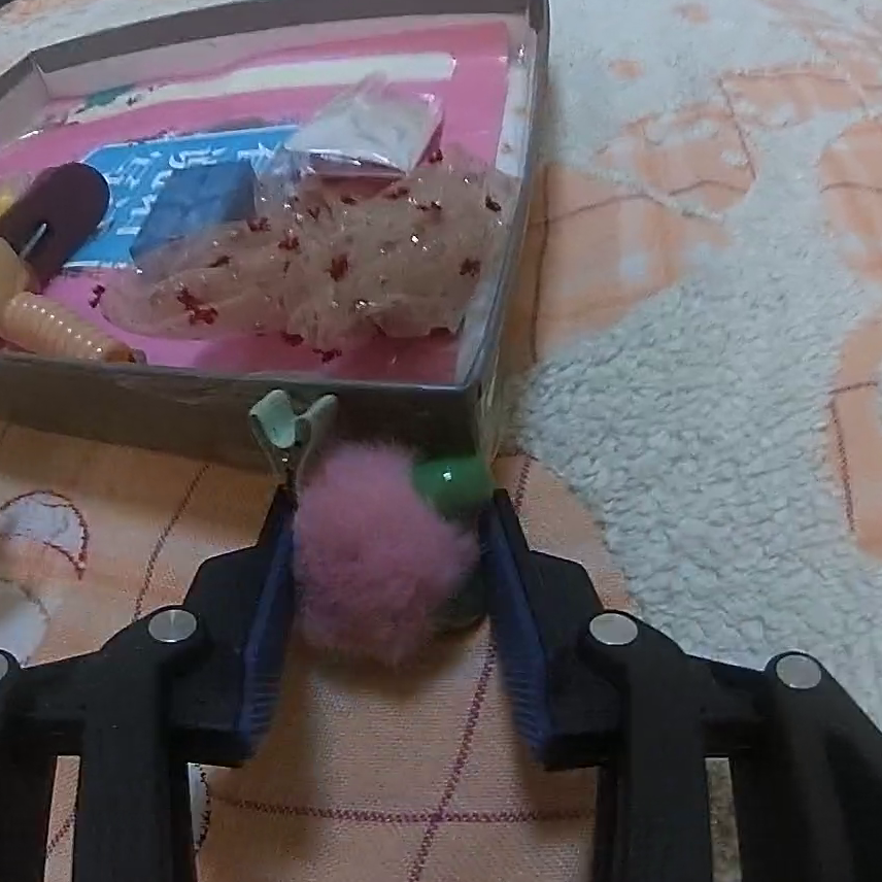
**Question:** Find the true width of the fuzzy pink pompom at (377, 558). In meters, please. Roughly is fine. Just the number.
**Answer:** 0.03

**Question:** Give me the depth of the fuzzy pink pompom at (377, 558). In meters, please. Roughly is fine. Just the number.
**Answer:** 0.10

